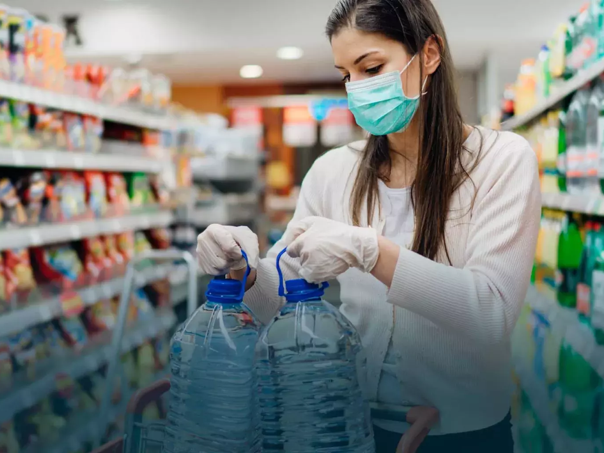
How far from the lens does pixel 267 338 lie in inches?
36.8

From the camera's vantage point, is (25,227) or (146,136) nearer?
(25,227)

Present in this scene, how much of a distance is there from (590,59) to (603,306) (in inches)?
33.1

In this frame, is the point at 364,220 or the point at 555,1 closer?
the point at 364,220

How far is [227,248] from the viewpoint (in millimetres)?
977

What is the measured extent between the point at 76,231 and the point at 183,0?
11.5ft

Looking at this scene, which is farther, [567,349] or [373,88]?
[567,349]

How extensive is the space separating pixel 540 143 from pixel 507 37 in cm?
246

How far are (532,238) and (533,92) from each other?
2694 mm

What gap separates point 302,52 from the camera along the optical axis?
6735 mm

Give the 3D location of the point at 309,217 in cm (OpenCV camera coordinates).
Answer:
(1, -1, 97)

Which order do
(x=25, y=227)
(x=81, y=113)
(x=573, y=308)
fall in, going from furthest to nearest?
(x=81, y=113) > (x=25, y=227) > (x=573, y=308)

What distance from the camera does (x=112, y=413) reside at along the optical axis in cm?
200

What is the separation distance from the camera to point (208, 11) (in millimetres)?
6475

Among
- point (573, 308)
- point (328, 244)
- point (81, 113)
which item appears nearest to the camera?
point (328, 244)

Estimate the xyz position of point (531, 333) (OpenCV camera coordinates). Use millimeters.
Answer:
(748, 350, 2238)

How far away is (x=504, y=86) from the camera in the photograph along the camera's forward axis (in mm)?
7095

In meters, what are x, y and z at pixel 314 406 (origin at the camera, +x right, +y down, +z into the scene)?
(0.02, 0.25, 0.94)

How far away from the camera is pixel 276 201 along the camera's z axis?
9121 millimetres

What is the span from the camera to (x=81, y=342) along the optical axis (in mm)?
2822

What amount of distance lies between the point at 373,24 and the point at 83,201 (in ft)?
10.2

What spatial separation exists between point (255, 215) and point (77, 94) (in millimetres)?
3342

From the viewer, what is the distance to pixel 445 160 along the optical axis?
1.17m
